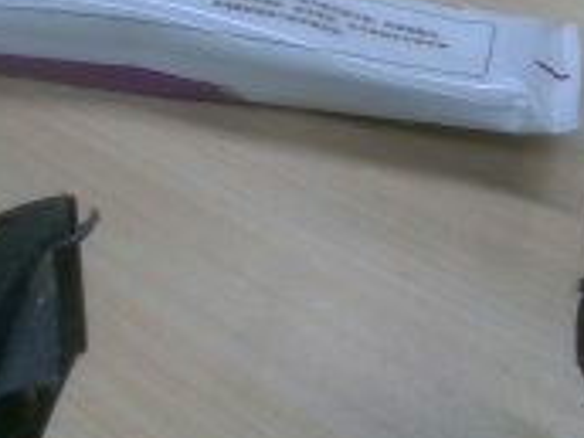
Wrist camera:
Query: What's the camera depth reading for the tube at (202, 35)? Reply in plain English.
Result: 16.6cm, roughly.
Query: Which is closer: pixel (147, 415), pixel (100, 144)? Reply in plain English.
Result: It looks like pixel (147, 415) is nearer.
Query: What distance is there between the tube at (202, 35) and pixel (22, 375)? Reply in plain English.
Result: Straight line: 10.6cm.
Query: What distance is pixel (534, 232) from the camera at? Reply in plain English.
Result: The depth is 15.5cm.
